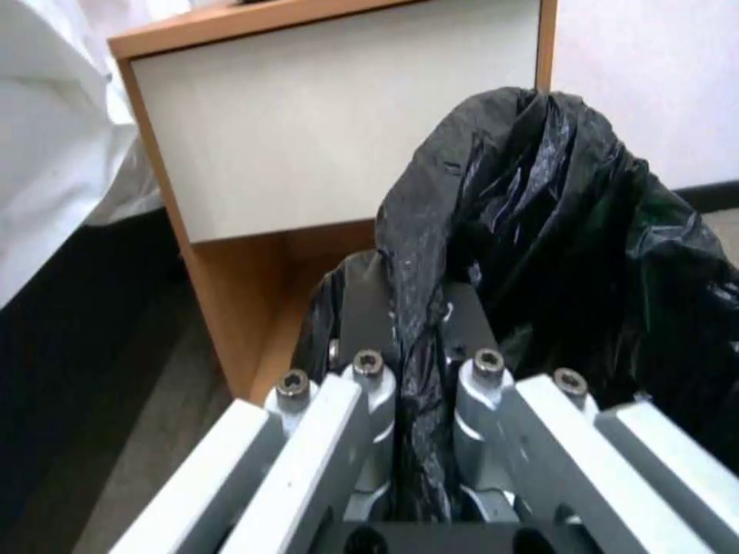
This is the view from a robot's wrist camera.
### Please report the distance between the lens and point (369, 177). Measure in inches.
14.7 inches.

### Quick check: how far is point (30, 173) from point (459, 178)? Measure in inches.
11.7 inches.

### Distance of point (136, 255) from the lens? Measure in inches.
19.1 inches.

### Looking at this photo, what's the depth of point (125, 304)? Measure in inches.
18.1 inches.

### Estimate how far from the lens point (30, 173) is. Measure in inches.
10.2 inches.

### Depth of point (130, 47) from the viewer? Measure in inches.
12.8 inches.

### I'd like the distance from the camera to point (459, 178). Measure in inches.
5.3 inches.

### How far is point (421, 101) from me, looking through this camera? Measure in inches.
13.3 inches.

